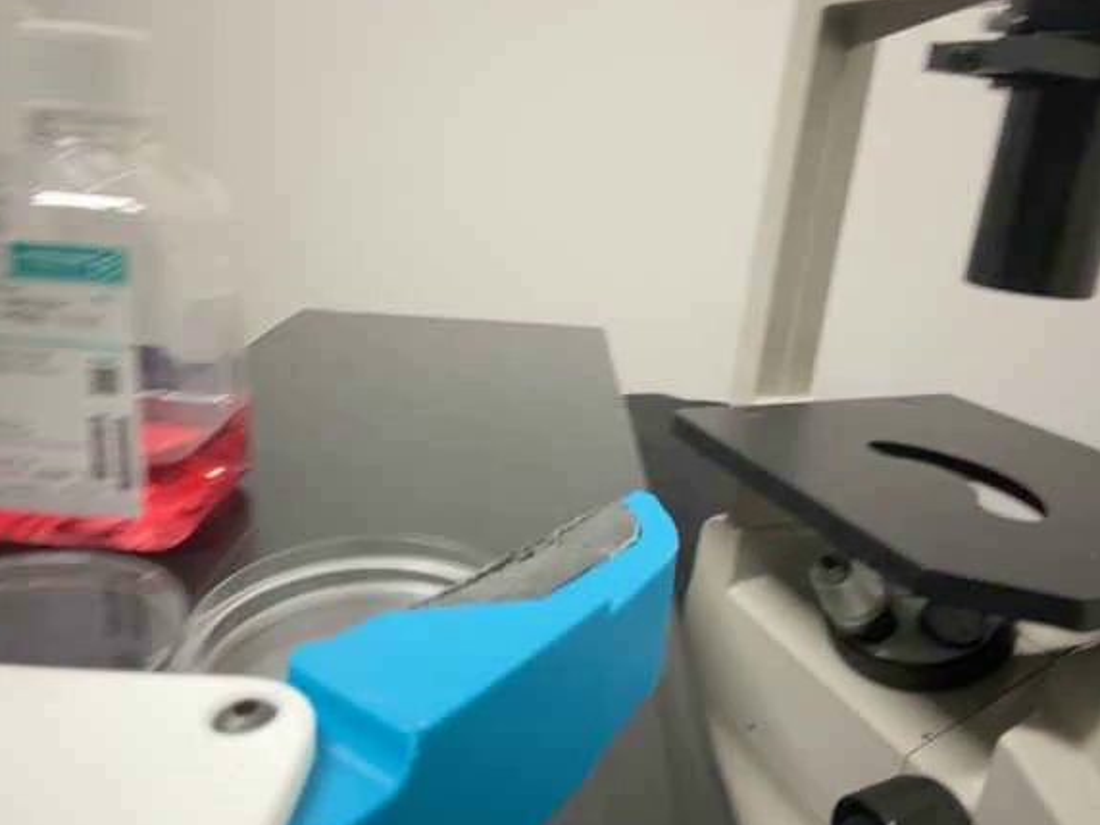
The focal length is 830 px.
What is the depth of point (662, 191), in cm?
108.1
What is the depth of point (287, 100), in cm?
106.4
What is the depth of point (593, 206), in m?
1.090
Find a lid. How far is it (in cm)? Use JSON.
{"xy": [302, 593], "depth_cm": 27.2}
